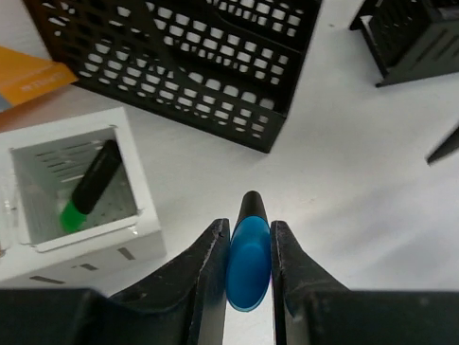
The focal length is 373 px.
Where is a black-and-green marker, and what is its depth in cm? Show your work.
Pixel: (93, 184)
Opposite edges: (81, 179), (102, 193)
Size in pixels = √((102 - 81)² + (193 - 179)²) = 25 px
True size ≈ 2.1 cm
Depth = focal length × true size / size in pixels = 373 × 2.1 / 25 = 31.3 cm
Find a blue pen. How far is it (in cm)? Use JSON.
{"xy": [249, 260], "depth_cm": 11.8}
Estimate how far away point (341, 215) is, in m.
0.450
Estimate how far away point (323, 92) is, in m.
0.502
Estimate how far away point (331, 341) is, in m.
0.032
